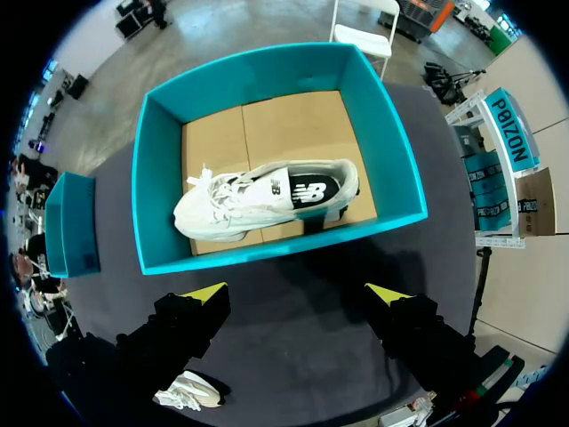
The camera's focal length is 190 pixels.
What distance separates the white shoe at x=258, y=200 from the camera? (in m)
0.221
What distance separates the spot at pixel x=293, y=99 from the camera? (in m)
0.328
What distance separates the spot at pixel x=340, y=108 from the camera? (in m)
0.330
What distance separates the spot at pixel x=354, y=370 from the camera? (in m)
0.310
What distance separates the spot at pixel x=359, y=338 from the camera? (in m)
0.315
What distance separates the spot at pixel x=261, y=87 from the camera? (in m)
0.287
